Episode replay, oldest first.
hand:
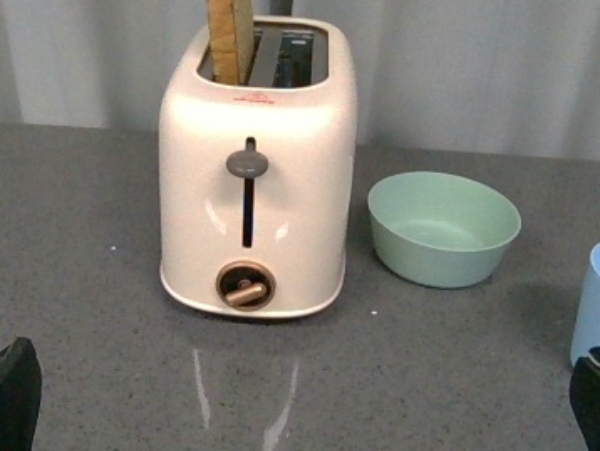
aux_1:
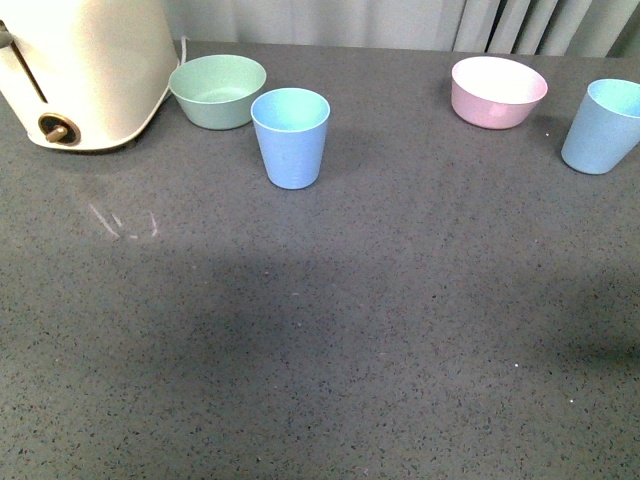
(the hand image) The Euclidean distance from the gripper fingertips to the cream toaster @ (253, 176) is 28.4 cm.
